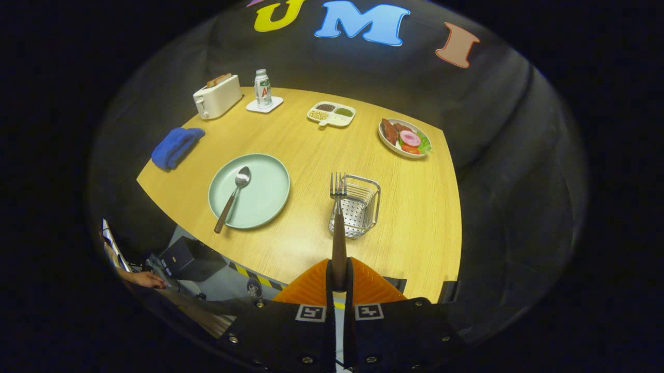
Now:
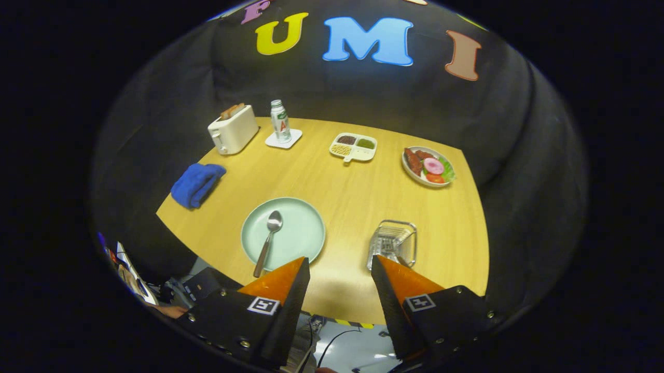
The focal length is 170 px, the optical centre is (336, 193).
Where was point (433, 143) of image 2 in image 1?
[414, 119]
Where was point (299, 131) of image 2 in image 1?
[280, 98]
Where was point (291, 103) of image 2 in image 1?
[278, 75]
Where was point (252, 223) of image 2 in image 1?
[221, 178]
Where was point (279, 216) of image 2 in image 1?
[248, 171]
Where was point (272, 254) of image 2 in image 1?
[236, 209]
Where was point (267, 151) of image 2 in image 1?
[246, 115]
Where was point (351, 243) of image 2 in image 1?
[316, 201]
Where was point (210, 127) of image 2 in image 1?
[195, 94]
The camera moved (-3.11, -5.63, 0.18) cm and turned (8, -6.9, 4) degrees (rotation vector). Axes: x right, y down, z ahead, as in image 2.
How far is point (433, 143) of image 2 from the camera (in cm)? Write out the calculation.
In image 1: (414, 119)
Lens distortion: too large to triangulate
Depth by eye ≈ 64.9 cm
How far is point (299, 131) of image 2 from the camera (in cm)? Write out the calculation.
In image 1: (280, 98)
Lens distortion: too large to triangulate
Depth by eye ≈ 69.3 cm
